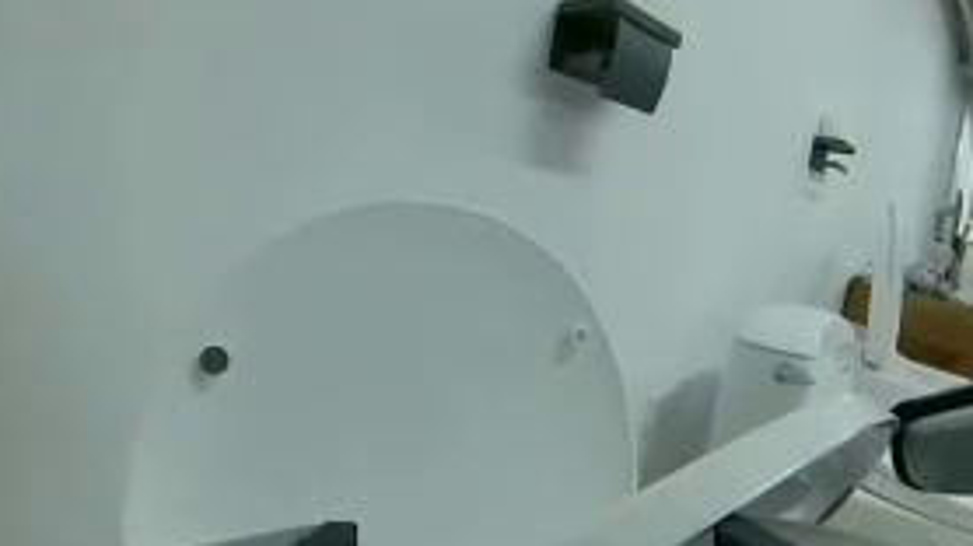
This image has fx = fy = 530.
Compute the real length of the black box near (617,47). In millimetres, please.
180 mm
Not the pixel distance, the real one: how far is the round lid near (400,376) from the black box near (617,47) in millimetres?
528 mm
